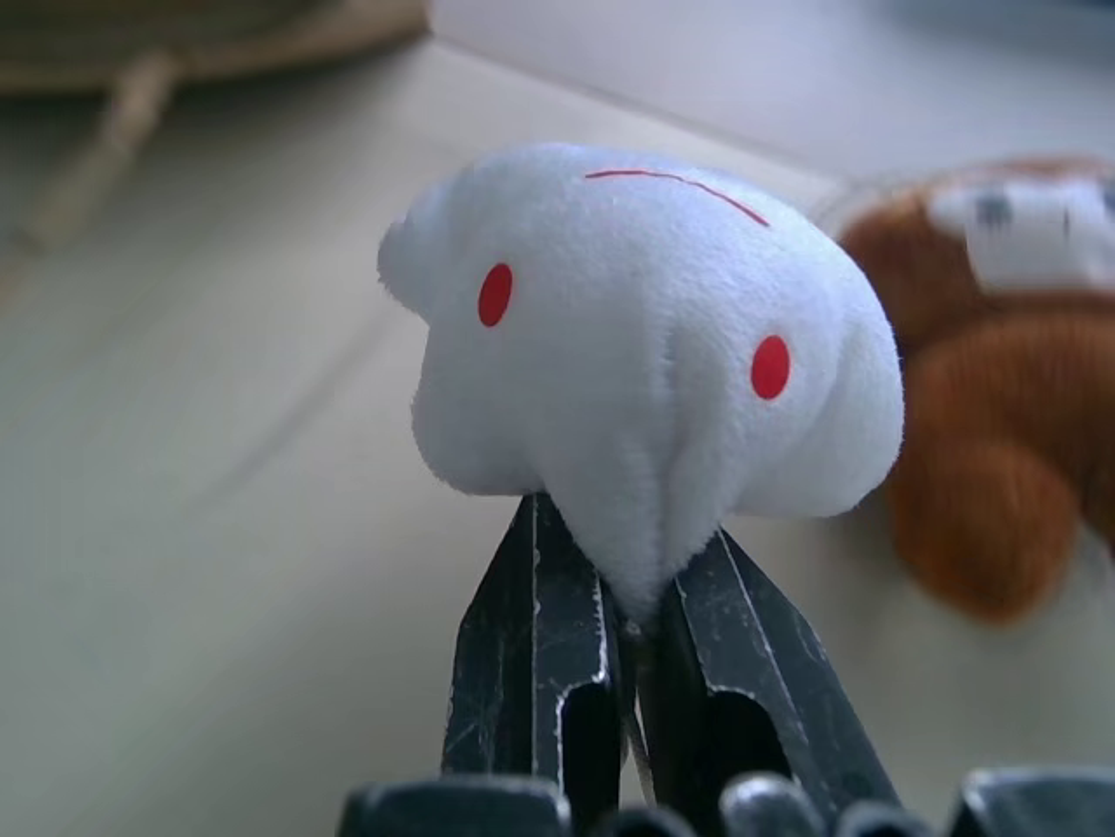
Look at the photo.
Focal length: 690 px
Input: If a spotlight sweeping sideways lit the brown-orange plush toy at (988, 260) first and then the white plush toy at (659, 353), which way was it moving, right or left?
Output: left
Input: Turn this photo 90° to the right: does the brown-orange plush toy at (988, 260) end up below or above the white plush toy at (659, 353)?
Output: below
